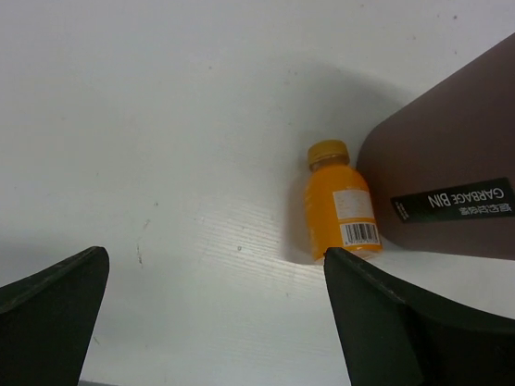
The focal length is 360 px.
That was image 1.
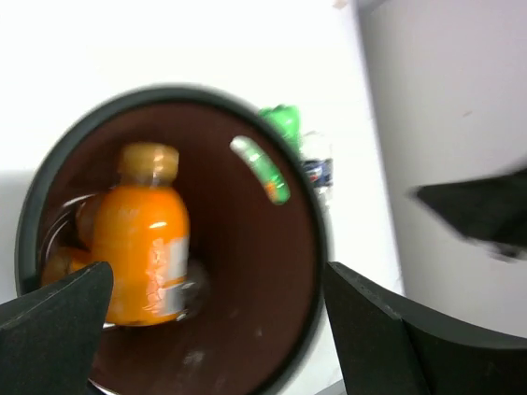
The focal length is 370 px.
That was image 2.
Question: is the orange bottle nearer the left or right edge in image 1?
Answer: right

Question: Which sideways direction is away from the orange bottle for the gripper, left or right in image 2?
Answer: right

